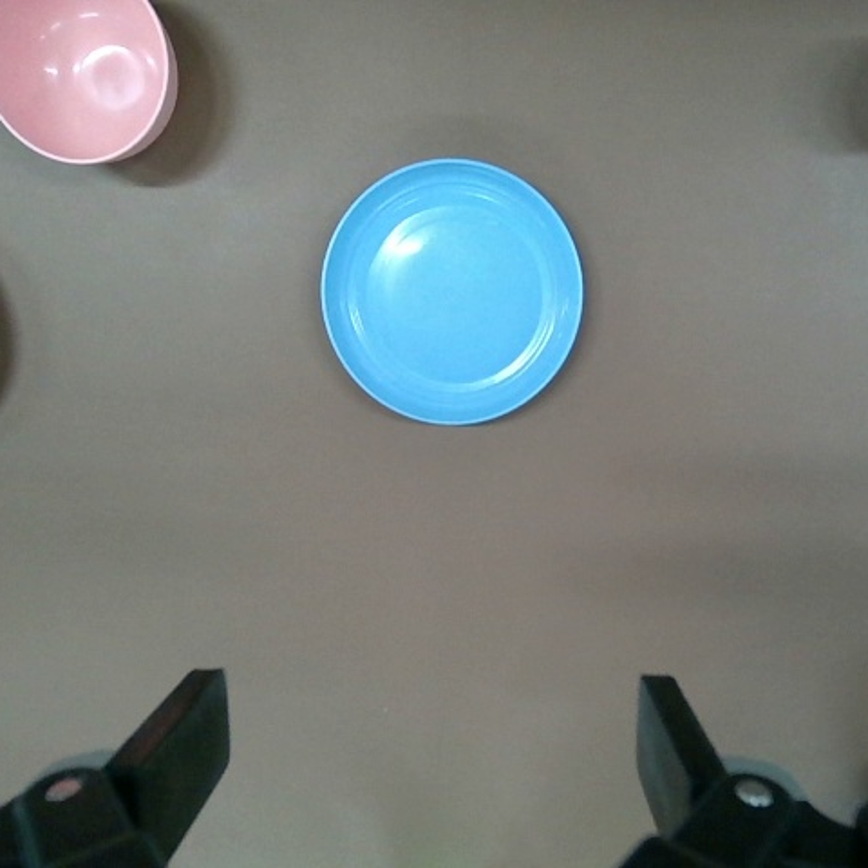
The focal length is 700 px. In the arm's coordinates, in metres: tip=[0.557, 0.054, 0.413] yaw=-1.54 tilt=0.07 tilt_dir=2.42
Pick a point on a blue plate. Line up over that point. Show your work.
Blue plate: pixel (451, 293)
Going straight down, the gripper lands at: (492, 423)
Error right in the image ≈ -0.031 m
Error up in the image ≈ 0.104 m
Image right, in the arm's axes = (cos(yaw), sin(yaw)) = (cos(-1.54), sin(-1.54)) = (0.031, -1.000)
Image up, in the arm's axes = (-sin(yaw), cos(yaw)) = (1.000, 0.031)
Move = error right × image right + error up × image up = -0.031 × (0.031, -1.000) + 0.104 × (1.000, 0.031) = (0.103, 0.034) m
Goal = tip + move = (0.557, 0.054) + (0.103, 0.034) = (0.660, 0.088) m
Length of the move = √(0.103² + 0.034²) = 0.108 m
Lined up before moving (within 0.02 m)? 0.108 ≥ 0.02, so no
